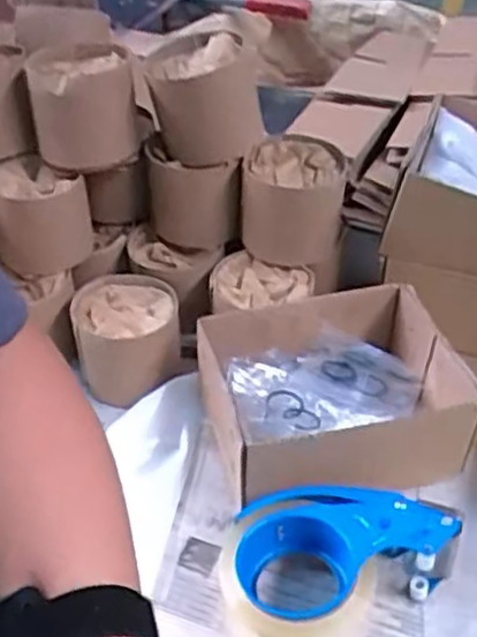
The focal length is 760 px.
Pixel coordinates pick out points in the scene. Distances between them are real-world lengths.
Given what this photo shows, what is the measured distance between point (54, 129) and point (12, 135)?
0.131 ft

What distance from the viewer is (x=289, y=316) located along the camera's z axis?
0.639 meters

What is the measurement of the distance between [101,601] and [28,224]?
487mm

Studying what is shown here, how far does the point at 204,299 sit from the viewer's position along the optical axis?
27.69 inches

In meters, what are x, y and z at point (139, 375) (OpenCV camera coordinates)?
(-0.087, 0.050, 0.663)

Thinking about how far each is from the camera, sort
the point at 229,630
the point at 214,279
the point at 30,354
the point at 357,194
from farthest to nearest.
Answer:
1. the point at 357,194
2. the point at 214,279
3. the point at 229,630
4. the point at 30,354

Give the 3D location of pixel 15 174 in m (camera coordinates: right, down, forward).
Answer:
(-0.204, -0.131, 0.696)

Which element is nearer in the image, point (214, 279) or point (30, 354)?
point (30, 354)

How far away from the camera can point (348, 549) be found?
0.514m

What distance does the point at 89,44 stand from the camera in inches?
28.65

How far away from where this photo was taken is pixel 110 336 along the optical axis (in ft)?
2.112

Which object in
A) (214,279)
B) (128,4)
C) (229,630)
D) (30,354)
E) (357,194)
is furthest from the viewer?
(128,4)

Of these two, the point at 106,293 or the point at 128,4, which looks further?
the point at 128,4

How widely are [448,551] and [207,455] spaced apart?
0.686ft

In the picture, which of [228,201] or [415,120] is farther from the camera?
[415,120]

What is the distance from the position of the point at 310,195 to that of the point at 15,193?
26.2 cm

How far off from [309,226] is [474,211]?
14.0 centimetres

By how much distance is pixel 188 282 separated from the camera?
0.708 m

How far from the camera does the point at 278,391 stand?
613 millimetres

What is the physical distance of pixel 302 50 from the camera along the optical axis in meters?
1.596

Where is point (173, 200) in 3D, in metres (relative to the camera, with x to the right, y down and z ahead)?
(-0.062, -0.111, 0.724)

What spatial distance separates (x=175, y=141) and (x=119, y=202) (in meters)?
0.097

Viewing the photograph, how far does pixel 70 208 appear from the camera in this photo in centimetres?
71.2
